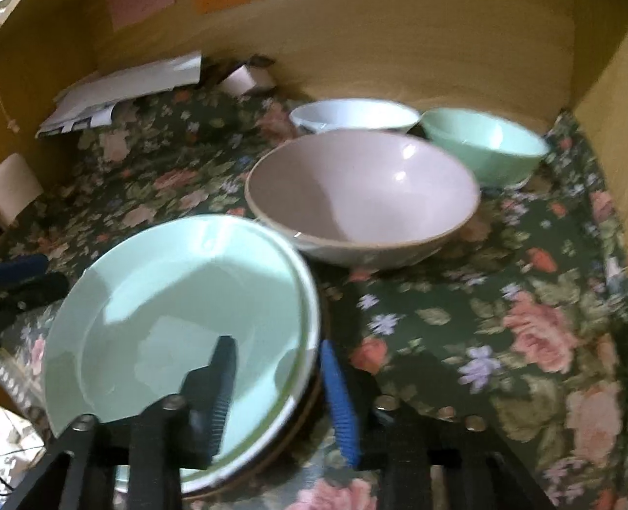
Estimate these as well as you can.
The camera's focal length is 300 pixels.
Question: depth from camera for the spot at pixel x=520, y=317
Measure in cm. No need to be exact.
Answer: Roughly 16 centimetres

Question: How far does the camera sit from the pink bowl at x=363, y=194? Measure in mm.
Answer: Roughly 253 millimetres

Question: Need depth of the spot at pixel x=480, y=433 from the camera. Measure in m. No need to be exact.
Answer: Roughly 0.06 metres

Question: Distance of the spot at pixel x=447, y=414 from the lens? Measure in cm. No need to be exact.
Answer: Roughly 12 centimetres

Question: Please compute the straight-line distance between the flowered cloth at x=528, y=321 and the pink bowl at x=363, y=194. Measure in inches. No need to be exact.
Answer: Roughly 6 inches

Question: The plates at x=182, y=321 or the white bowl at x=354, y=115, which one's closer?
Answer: The plates

